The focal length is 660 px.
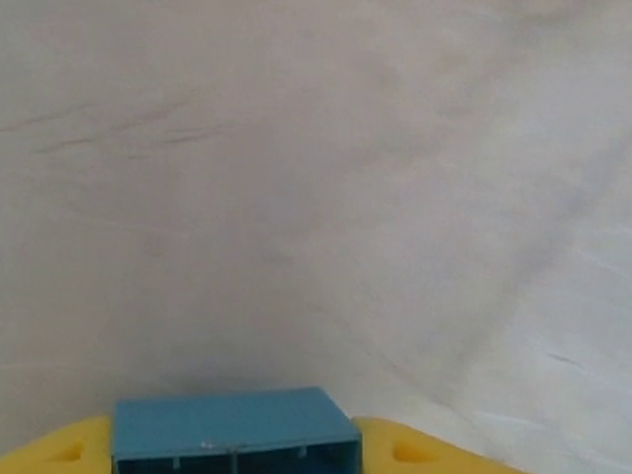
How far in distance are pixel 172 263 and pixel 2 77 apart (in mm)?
39

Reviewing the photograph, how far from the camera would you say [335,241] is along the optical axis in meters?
0.114

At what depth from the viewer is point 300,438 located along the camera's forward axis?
8.1 centimetres

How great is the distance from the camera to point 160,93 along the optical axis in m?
0.101

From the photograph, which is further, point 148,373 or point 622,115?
point 622,115

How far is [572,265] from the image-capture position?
130 mm

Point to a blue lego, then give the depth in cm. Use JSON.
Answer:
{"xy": [235, 449], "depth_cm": 7.9}

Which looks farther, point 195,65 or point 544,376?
point 544,376

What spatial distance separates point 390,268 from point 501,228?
0.023m

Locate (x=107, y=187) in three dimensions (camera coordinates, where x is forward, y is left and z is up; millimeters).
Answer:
(100, 33, 8)

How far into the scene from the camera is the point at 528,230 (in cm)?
12.6

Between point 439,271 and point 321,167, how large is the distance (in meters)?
0.029

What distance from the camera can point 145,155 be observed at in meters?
0.101

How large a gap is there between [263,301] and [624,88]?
0.080 m

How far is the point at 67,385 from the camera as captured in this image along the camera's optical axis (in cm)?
10.1

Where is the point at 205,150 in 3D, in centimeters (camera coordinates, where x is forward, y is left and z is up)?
(10.5, 1.8, 1.4)

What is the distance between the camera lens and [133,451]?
0.076 m
